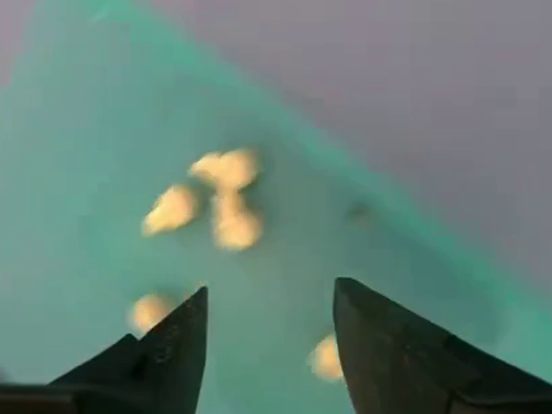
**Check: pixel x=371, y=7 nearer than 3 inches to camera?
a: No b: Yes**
a

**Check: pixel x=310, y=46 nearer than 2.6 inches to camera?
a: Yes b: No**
b

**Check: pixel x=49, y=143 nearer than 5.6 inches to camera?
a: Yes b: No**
b

